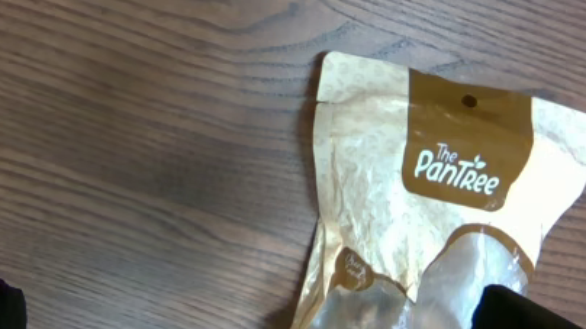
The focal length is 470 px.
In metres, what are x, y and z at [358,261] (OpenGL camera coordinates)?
(0.032, -0.048, -0.242)

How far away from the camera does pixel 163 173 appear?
0.254 m

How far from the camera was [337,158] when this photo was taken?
23.0cm

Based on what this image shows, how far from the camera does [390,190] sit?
8.92 inches

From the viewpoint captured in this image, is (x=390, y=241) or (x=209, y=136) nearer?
(x=390, y=241)

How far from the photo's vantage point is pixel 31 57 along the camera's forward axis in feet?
0.767

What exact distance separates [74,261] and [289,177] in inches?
5.15

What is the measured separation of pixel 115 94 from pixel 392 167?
14.7cm

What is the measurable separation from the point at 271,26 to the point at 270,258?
0.420 feet

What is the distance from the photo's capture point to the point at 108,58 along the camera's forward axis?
238 mm

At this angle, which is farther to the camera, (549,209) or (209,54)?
(549,209)

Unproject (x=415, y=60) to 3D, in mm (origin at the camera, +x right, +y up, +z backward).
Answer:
(64, 56, -255)

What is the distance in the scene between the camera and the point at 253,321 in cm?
27.6

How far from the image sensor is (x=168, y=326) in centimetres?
27.2

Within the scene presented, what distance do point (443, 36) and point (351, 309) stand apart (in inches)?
5.88

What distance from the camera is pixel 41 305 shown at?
26.2cm

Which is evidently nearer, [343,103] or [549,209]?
[343,103]

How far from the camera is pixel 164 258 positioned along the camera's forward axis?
0.864ft

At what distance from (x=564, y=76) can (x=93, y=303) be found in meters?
0.290

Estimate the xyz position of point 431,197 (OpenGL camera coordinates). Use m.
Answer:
(0.066, -0.016, -0.237)

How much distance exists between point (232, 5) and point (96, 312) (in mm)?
190
